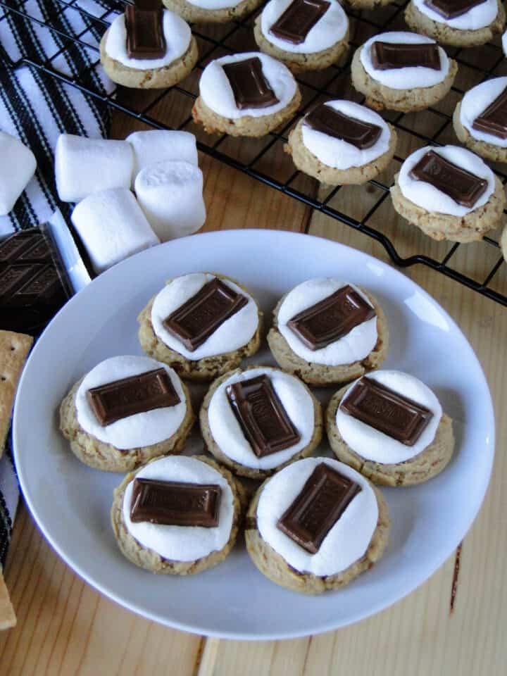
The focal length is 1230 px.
I'd like to know the width of the chocolate piece at (386, 411). Reply in plain English. The span of the chocolate piece at (386, 411) from edge to edge is 16 millimeters.
Would you mind estimating how wide the cookie at (322, 528) is? Reply in plain English. The cookie at (322, 528) measures 52 millimeters across.
how long is the chocolate piece at (386, 411) actually, not in the image
Reply in plain English. The estimate for the length of the chocolate piece at (386, 411) is 32 millimeters.
width of the white marshmallow at (112, 227)? Reply in plain English. The span of the white marshmallow at (112, 227) from edge to edge is 29 millimeters.
Do you know how wide the white round plate at (239, 579) is? Reply in plain English. The breadth of the white round plate at (239, 579) is about 185 millimeters.
